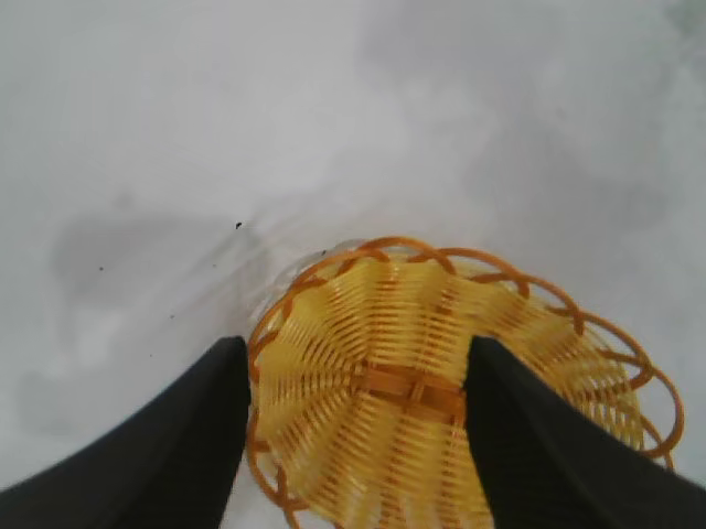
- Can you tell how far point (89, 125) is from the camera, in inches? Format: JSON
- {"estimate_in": 9.0}
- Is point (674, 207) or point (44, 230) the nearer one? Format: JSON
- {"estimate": "point (44, 230)"}
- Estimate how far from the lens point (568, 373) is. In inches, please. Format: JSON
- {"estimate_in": 9.4}
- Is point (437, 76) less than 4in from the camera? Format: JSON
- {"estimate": false}
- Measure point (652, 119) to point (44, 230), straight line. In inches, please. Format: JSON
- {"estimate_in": 10.5}
